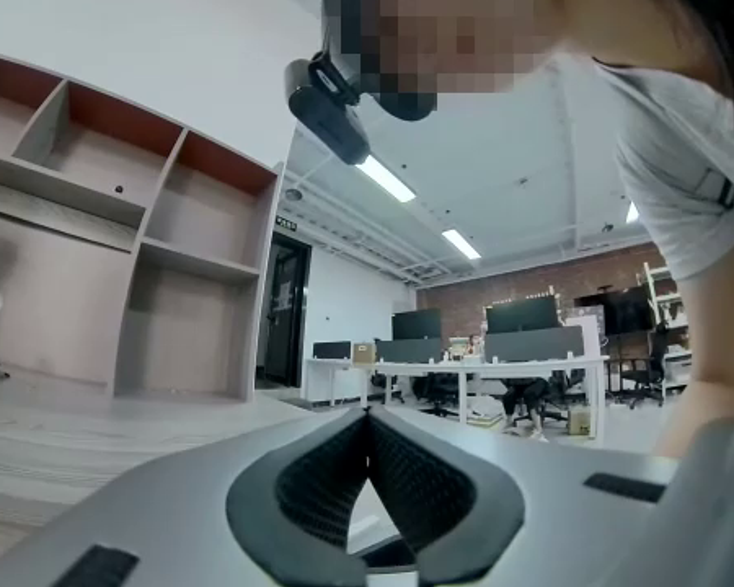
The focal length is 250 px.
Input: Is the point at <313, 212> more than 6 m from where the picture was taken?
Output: No.
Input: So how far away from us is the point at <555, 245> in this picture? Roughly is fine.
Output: 3.8 m.
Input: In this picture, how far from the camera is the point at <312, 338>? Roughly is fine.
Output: 3.6 m.
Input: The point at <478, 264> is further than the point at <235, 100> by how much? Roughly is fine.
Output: 4.0 m.
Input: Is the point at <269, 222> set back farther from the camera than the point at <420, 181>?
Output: No.
